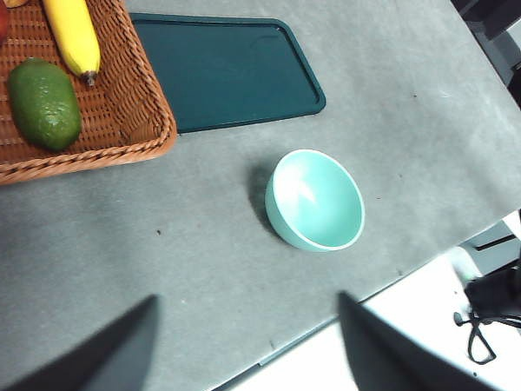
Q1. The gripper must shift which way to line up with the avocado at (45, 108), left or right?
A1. Left.

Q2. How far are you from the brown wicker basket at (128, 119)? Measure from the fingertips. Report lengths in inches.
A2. 12.7 inches.

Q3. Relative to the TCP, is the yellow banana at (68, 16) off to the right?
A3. No.

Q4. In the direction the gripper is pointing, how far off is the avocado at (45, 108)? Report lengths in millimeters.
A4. 224 millimeters.

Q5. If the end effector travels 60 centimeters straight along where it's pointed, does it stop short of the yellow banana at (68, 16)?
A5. No.

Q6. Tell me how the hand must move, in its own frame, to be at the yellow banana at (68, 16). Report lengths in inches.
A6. Left: 6.9 inches / up: 4.4 inches / forward: 12.4 inches.

